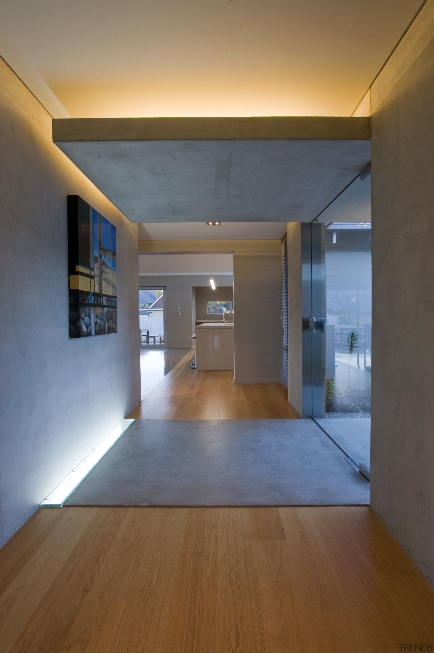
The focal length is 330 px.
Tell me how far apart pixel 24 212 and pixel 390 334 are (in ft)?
6.82

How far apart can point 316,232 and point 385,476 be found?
263 cm

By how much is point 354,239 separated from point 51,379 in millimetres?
2403

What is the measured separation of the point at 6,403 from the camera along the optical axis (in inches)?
64.8

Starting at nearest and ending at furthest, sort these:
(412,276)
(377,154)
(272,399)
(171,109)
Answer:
(412,276), (377,154), (171,109), (272,399)

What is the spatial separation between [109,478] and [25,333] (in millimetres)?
1184

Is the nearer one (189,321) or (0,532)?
(0,532)

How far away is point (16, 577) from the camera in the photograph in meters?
1.42

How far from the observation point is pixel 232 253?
5852 millimetres

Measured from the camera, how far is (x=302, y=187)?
102 inches

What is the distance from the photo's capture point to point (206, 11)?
1.48 meters

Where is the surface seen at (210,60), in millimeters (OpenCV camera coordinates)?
(-35, -1425, 1766)

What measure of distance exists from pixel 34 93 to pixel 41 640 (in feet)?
8.62

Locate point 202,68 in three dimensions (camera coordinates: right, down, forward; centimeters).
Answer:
(-8, -143, 183)

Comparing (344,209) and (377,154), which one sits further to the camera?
(344,209)

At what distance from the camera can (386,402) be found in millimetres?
1744

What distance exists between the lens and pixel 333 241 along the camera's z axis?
302 cm

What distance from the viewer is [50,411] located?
6.77 feet

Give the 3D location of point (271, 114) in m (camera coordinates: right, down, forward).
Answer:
(0.37, -1.46, 2.27)

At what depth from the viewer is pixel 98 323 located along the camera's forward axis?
9.02ft

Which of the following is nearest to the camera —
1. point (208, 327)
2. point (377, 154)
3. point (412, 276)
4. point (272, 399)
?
point (412, 276)

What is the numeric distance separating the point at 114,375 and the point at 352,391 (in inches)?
88.9

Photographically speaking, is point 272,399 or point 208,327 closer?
point 272,399
